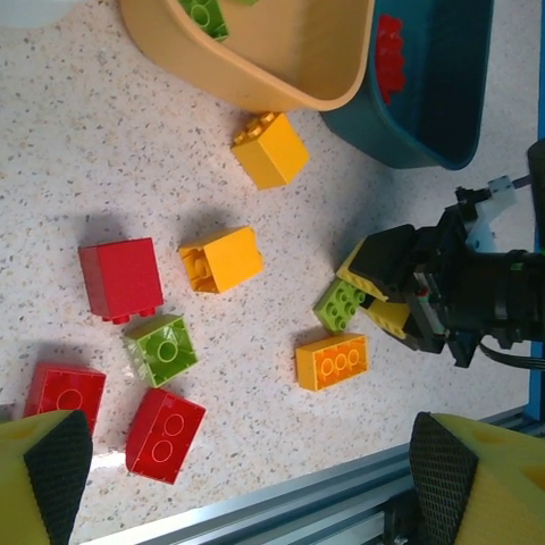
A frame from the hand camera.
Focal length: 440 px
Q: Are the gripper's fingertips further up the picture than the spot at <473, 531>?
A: Yes.
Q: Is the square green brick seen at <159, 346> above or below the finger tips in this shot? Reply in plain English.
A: The square green brick seen at <159, 346> appears above the finger tips in the shot.
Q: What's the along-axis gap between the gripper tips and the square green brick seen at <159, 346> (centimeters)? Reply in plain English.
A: Depth-wise, along the approach, the square green brick seen at <159, 346> lies in front of the fingers by 14.0 cm.
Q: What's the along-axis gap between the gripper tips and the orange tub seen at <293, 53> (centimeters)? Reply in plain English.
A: Depth-wise, along the approach, the orange tub seen at <293, 53> lies in front of the fingers by 31.2 cm.
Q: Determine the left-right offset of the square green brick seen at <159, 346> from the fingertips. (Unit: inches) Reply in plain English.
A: Laterally, the square green brick seen at <159, 346> lies away from the gripper tips by 2.1 in to the left.
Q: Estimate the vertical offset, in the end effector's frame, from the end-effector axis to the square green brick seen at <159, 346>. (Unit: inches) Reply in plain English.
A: The gripper's vertical error to the square green brick seen at <159, 346>, expressed in its own frame, is 3.2 in down.
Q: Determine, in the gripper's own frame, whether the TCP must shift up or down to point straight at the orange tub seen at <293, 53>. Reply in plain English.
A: In the gripper's frame, pointing straight at the orange tub seen at <293, 53> requires the gripper to move up.
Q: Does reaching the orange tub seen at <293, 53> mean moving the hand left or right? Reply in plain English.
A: Aligning the TCP with the orange tub seen at <293, 53> requires a shift to the right.
